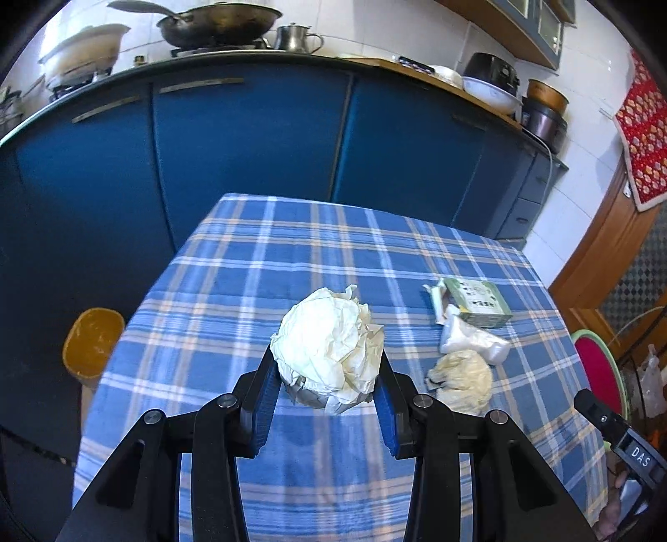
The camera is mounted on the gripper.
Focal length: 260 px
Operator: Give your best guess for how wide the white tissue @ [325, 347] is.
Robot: 4.2 centimeters
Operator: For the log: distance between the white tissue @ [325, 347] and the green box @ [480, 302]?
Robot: 22.3 centimeters
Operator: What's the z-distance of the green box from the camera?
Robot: 24.1 centimeters
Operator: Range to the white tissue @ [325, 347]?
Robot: 9.0 centimeters
